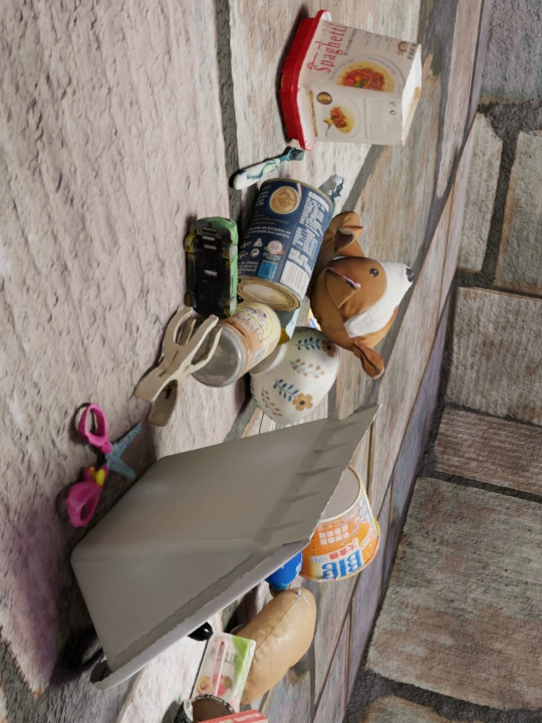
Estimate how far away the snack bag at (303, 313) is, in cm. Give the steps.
Opposite edges: (328, 178), (288, 339)
Physical span ~ 17.6 cm
Span in the image = sqrt((328 - 288)**2 + (339 - 178)**2) = 166 px
Focal length ~ 920 px
Distance from the camera = focal length * physical span / span in the image = 920 * 17.6 / 166 = 97.5 cm
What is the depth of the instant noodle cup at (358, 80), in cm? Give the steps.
Opposite edges: (278, 80), (422, 80)
Physical span ~ 14.6 cm
Span in the image = 422 - 278 = 144 px
Distance from the camera = focal length * physical span / span in the image = 920 * 14.6 / 144 = 93.3 cm
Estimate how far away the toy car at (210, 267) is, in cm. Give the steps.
Opposite edges: (209, 217), (209, 316)
Physical span ~ 8.3 cm
Span in the image = 316 - 217 = 99 px
Distance from the camera = focal length * physical span / span in the image = 920 * 8.3 / 99 = 77.1 cm
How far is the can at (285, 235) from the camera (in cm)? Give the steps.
Opposite edges: (302, 182), (261, 303)
Physical span ~ 12.5 cm
Span in the image = sqrt((302 - 261)**2 + (303 - 182)**2) = 128 px
Distance from the camera = focal length * physical span / span in the image = 920 * 12.5 / 128 = 89.8 cm
